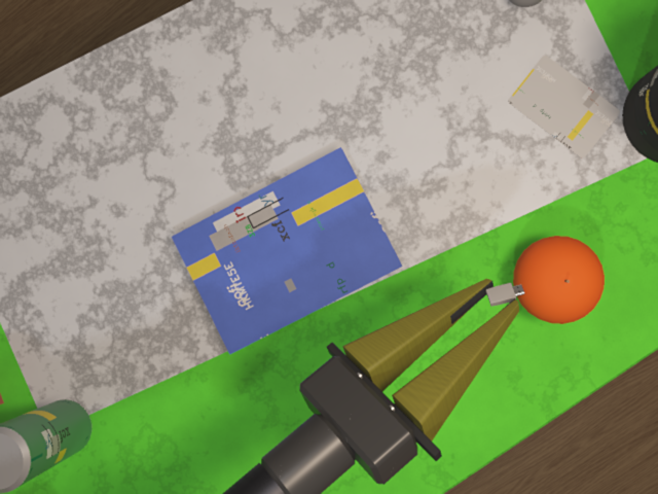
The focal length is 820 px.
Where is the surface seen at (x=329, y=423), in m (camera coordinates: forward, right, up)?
(0.540, 0.000, -0.116)

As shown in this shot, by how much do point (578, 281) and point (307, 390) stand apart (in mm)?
255

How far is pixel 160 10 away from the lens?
5.576 ft

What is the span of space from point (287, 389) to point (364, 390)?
0.226 meters

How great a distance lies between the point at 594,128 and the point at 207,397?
434 millimetres

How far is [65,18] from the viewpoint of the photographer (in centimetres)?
172.0

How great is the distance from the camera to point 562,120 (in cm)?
74.0

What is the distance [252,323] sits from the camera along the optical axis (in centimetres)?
75.2

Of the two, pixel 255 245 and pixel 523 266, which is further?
pixel 255 245

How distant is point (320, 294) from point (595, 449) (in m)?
1.065

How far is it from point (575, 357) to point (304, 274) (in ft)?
0.837

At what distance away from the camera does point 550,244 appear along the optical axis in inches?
27.03

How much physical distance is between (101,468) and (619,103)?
588mm

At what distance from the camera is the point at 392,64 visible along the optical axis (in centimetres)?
75.7

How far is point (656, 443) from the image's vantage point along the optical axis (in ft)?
5.214

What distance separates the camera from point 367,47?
75.9 centimetres

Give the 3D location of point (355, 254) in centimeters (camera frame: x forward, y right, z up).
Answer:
(74.3, 2.4, -0.7)

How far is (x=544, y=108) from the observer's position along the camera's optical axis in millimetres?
742

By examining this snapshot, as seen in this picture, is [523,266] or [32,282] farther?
[32,282]

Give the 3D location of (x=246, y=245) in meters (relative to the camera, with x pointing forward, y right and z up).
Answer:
(0.753, -0.076, 0.001)
